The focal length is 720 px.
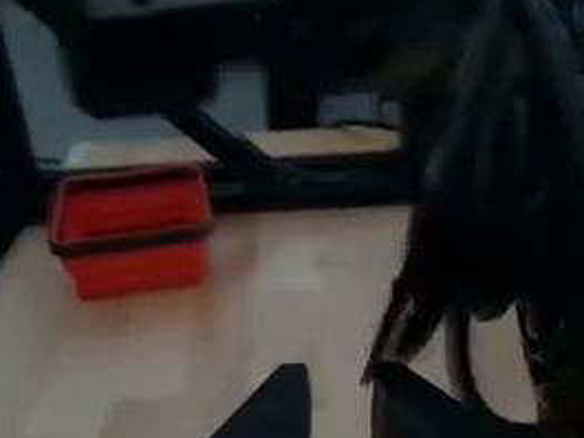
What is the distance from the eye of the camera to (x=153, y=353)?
457 mm

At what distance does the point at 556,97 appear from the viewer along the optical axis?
99 mm

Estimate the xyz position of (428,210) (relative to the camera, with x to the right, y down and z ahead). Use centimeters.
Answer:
(2.0, -0.1, 10.8)

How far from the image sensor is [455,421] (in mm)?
82

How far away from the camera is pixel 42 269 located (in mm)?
556

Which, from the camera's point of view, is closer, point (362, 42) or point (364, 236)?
point (362, 42)

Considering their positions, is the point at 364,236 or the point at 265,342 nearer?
the point at 265,342

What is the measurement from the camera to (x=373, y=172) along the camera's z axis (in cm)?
64.3

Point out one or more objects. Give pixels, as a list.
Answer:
- thin black cable (554,201)

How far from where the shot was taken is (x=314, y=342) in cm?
46.2

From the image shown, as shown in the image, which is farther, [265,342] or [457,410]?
[265,342]

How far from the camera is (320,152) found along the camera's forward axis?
0.710 meters

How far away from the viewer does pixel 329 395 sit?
0.417m

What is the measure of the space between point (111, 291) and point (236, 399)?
0.149 m

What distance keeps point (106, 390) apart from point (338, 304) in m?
0.168

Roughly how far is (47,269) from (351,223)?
0.248m

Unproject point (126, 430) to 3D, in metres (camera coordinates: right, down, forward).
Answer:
(-0.094, 0.120, 0.397)

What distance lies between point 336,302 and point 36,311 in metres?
0.215
